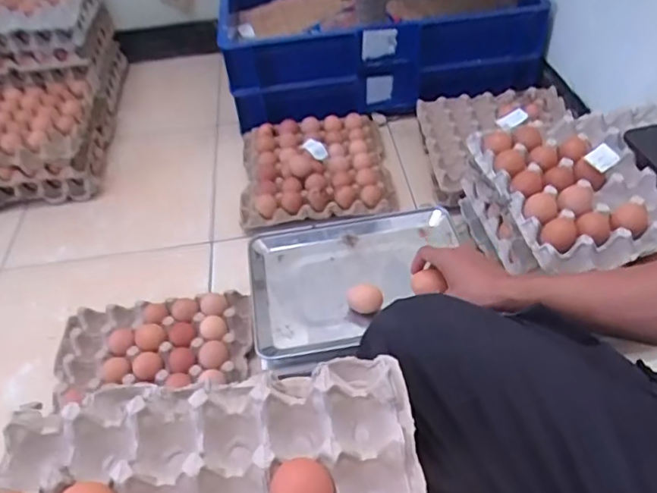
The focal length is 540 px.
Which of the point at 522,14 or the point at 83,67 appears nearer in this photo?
the point at 522,14

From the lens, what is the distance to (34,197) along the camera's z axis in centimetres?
115.7

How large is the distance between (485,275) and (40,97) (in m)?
1.06

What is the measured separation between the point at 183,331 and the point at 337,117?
58.0 centimetres

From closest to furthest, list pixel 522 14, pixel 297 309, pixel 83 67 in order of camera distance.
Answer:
pixel 297 309
pixel 522 14
pixel 83 67

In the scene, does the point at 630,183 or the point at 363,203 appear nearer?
the point at 630,183

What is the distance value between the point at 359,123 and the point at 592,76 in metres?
0.49

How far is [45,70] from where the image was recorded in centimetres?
126.2

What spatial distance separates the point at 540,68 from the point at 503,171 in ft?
1.95

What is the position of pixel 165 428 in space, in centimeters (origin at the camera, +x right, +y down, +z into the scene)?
(-12.4, 13.8, 41.3)

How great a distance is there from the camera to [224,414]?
16.28 inches

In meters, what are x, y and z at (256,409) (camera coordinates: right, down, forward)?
(-0.054, 0.121, 0.403)

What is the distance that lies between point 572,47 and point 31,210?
1.17 m

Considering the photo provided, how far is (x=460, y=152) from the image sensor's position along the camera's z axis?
1037 mm

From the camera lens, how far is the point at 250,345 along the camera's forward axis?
0.85 metres

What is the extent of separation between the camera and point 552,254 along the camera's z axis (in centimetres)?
64.6

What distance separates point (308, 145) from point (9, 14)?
694 mm

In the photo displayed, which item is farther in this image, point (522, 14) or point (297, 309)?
point (522, 14)

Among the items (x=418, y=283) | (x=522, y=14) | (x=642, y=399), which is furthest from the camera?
(x=522, y=14)

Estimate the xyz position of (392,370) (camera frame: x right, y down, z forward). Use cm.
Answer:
(4.9, 9.4, 41.3)

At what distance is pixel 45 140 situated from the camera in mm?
1098

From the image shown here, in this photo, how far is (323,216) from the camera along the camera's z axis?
1.02m

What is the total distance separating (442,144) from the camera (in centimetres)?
107.0
